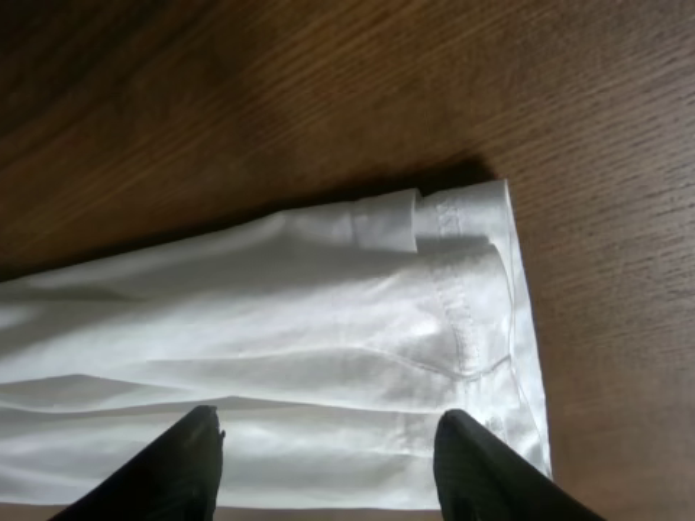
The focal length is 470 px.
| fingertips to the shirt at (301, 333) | 7.2 cm |
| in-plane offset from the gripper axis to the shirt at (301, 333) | left: 0.9 cm; down: 2.2 cm |
